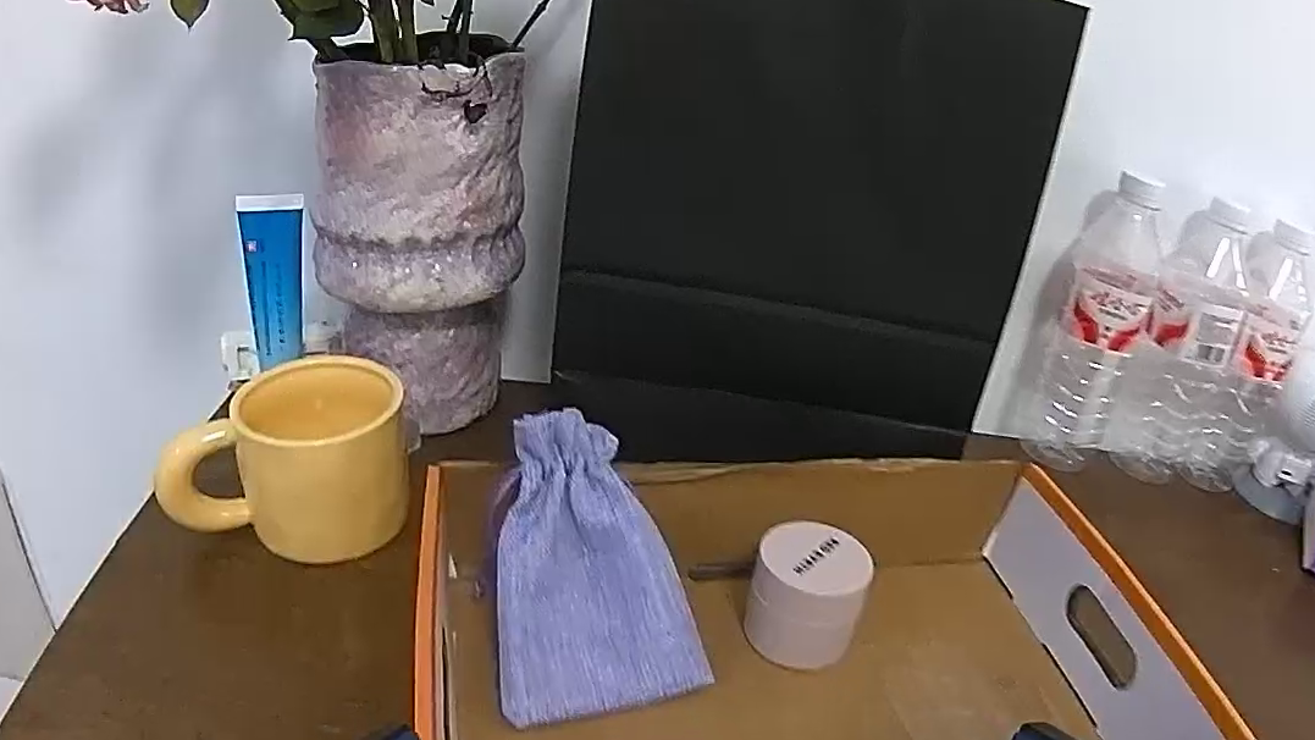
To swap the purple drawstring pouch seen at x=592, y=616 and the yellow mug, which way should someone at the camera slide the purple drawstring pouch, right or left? Left.
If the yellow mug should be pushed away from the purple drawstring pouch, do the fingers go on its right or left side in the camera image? Right.
